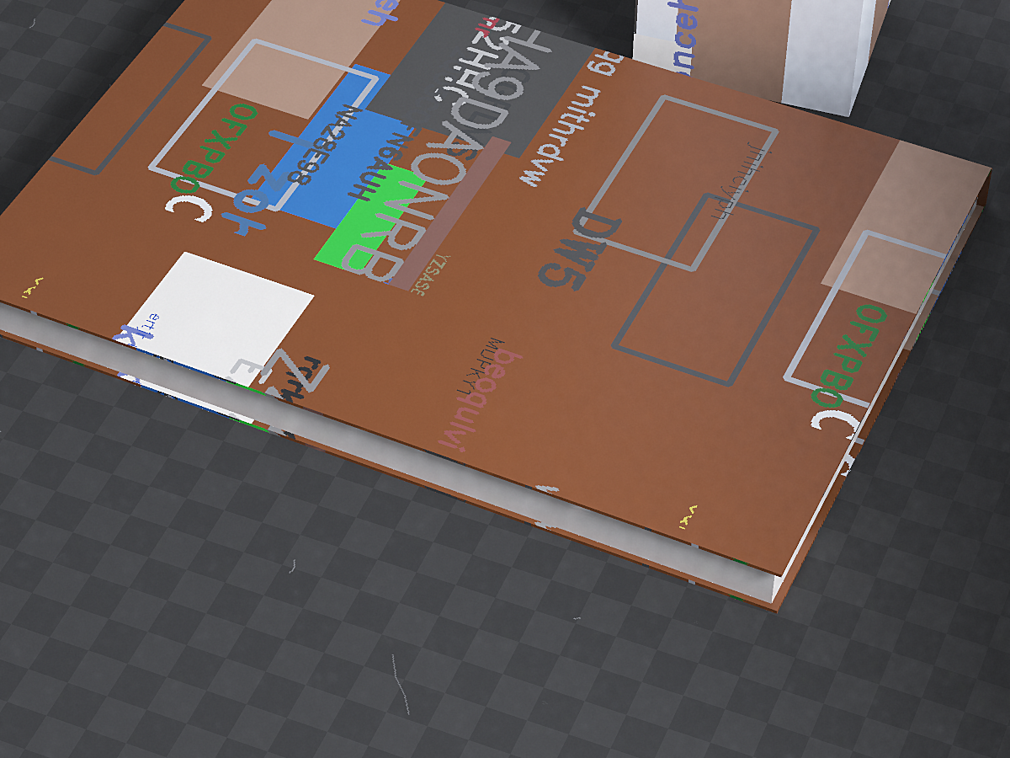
Q: Guess how far the spot at pixel (590, 617) is from the lens. Use meters. Round it.
A: ~0.67 m
Q: Please tell me the depth of the spot at pixel (240, 668) as seen from the camera. Use meters. Round it.
A: ~0.66 m
Q: How far are the spot at pixel (103, 141) and the spot at pixel (812, 236) from each other? Use meters. Round it.
A: ~0.19 m
Q: I need to know: is the spot at pixel (103, 141) over 0.3 m from the camera?
A: yep
Q: What distance is the spot at pixel (947, 755) from the camera at? Use meters. Round it.
A: ~0.64 m
Q: Guess how far the spot at pixel (714, 26) is from the lens. Use meters. Round it.
A: ~0.78 m
